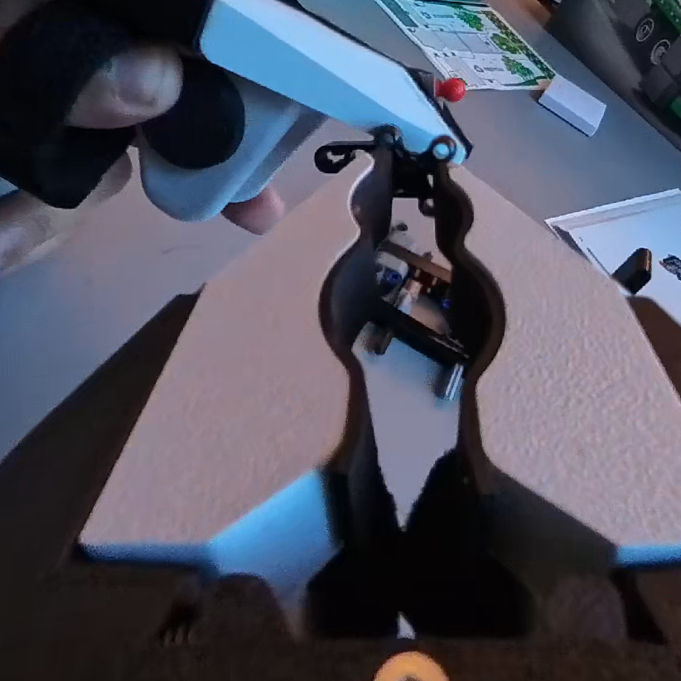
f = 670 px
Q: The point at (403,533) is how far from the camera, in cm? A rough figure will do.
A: 23cm
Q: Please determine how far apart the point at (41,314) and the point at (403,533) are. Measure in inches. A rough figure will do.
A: 5in
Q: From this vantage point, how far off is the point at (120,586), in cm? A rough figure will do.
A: 7cm
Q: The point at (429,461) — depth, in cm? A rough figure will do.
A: 25cm
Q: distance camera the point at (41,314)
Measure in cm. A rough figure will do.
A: 23cm
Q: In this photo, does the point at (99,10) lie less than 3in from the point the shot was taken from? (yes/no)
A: no
